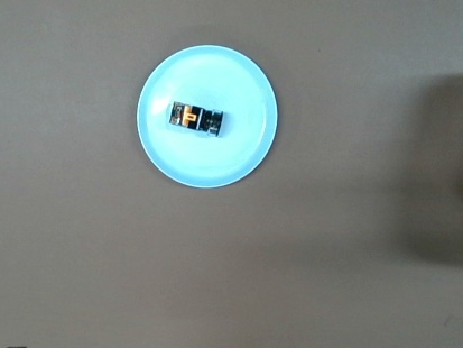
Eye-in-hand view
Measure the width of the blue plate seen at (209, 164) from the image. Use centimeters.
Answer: Approximately 18.7 cm.
